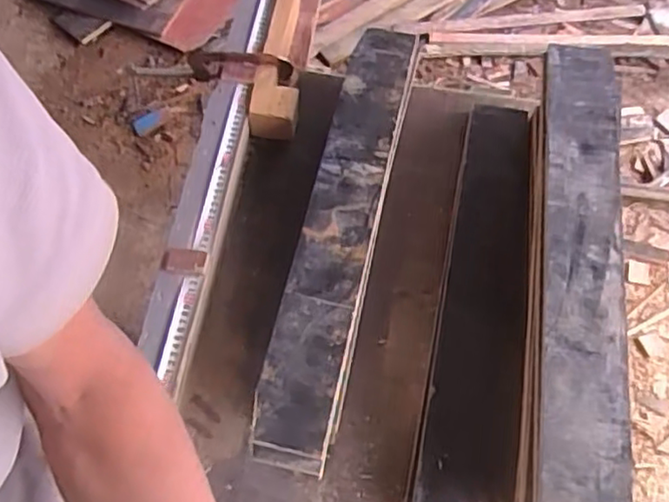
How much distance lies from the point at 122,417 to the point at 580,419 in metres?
0.43

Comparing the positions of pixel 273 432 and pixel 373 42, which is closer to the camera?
pixel 273 432

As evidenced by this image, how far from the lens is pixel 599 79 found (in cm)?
81.7

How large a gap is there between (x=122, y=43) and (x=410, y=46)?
1.20 m

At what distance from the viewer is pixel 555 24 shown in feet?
6.23

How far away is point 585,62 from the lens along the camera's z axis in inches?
32.69

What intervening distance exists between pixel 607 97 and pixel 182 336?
0.59 m

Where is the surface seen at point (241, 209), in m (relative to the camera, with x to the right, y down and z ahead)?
(-0.124, -0.055, 0.876)

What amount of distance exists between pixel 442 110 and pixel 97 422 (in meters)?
0.72

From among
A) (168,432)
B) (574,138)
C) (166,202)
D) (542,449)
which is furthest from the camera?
(166,202)

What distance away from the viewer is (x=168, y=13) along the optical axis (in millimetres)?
1809

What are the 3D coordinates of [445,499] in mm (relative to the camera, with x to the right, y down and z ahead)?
(120, 270, 710)

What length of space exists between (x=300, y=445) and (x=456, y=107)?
1.833 ft

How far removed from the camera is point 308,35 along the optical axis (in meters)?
1.04

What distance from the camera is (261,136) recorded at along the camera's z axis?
2.998ft

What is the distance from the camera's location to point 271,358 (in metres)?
0.68

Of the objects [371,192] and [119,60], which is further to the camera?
[119,60]

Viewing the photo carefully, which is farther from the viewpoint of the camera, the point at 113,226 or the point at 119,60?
the point at 119,60

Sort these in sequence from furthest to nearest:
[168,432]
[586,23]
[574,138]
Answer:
[586,23], [574,138], [168,432]

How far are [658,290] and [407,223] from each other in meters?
0.38

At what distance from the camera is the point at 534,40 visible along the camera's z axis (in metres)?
1.86

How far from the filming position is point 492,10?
74.30 inches

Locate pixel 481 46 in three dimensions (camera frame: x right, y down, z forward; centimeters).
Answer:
(41.6, -57.9, 184.8)
